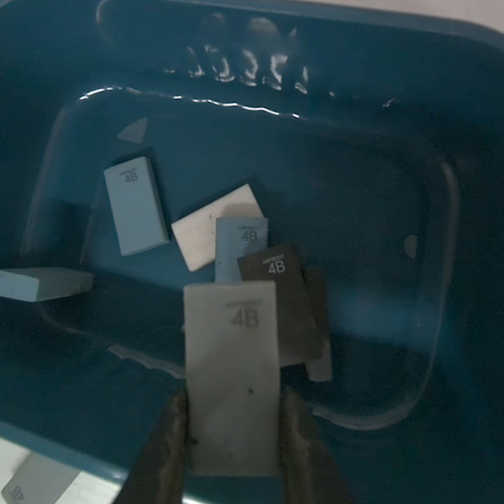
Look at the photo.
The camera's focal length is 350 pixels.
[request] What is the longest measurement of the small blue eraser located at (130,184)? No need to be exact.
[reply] 5 centimeters
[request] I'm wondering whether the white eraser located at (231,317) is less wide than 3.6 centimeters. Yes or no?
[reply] yes
